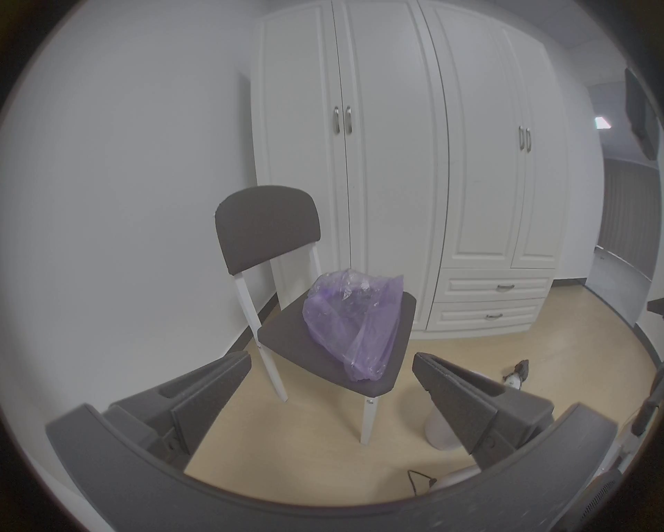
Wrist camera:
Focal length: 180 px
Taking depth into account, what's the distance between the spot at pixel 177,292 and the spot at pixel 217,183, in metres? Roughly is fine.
0.52 m
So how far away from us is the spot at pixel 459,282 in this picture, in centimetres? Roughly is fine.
73 cm
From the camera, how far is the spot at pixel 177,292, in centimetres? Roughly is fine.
55 cm
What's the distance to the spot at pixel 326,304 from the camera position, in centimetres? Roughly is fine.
43 cm
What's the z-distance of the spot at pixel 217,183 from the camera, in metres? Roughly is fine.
0.71 m
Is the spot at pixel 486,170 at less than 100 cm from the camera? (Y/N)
Y
